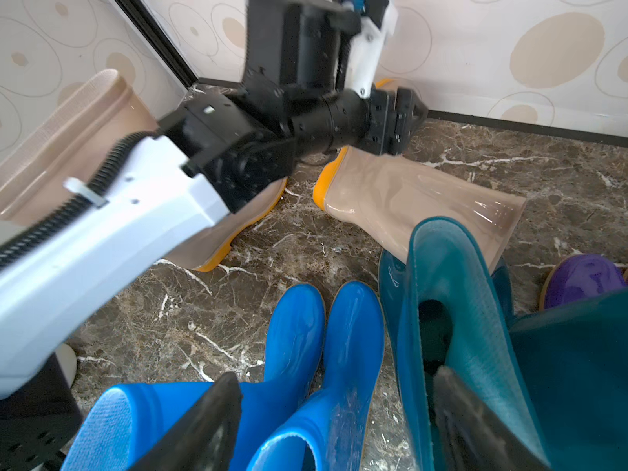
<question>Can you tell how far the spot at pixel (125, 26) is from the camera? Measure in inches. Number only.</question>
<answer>23.3</answer>
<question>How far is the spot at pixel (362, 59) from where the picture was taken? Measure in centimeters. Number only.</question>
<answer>25.5</answer>
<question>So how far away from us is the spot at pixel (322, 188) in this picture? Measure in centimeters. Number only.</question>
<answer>42.4</answer>
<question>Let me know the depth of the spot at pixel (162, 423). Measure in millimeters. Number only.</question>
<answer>156</answer>
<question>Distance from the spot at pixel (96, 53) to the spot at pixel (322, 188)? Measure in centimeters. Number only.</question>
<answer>53.7</answer>
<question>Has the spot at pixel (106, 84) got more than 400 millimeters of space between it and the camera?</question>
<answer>no</answer>
